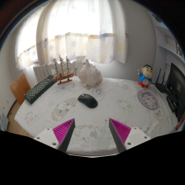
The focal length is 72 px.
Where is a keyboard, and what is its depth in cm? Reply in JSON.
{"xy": [40, 87], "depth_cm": 46.2}
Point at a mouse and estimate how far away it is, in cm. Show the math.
Position in the image: (87, 101)
Edge pixels: (79, 95), (97, 106)
Apparent size = √((97 − 79)² + (106 − 95)²) = 21 px
Physical size ≈ 12.4 cm
Distance from the camera = focal length × physical size ÷ apparent size = 72 × 12.4 ÷ 21 = 42.5 cm
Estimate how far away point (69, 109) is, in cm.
37.7
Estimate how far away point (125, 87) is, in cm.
55.7
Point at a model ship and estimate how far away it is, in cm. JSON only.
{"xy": [64, 71], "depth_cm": 54.3}
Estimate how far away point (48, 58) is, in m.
0.704
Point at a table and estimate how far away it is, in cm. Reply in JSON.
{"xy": [49, 115], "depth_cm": 32.7}
